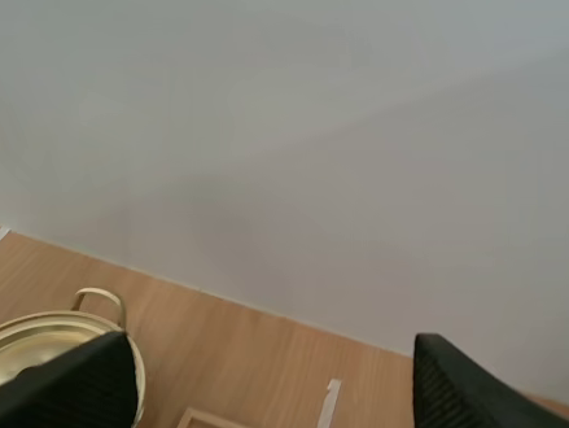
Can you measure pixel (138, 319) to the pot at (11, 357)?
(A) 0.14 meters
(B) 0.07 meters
A

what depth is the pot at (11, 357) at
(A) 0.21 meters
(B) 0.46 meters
B

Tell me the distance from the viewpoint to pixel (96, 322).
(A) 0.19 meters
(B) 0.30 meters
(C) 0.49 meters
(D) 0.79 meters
C

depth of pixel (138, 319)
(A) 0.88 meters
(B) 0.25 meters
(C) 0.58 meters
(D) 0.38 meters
C

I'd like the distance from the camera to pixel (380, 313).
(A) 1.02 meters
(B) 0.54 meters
B

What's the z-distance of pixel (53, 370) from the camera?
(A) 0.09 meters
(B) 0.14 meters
A

